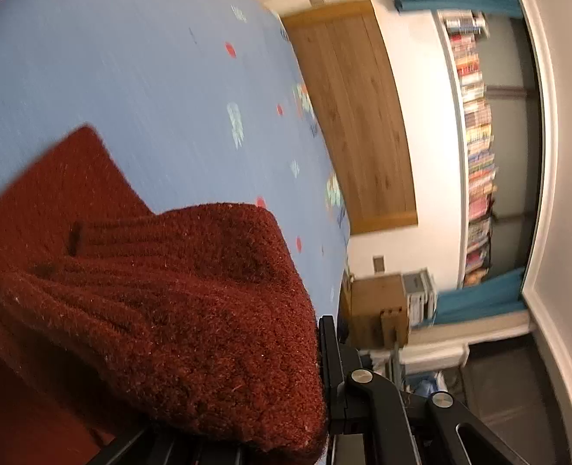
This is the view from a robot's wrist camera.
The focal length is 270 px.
(1) What's the camera's distance to the spot at (526,220)?
Options: 9.5 ft | 5.4 ft
Solution: 5.4 ft
(2) how far is the spot at (507,295) from the spot at (526,220) in real life
Options: 1.3 ft | 2.4 ft
Solution: 2.4 ft
(3) distance from the spot at (244,412) to the spot at (289,27)?
Options: 3.9 ft | 8.2 ft | 12.0 ft | 5.7 ft
Solution: 5.7 ft
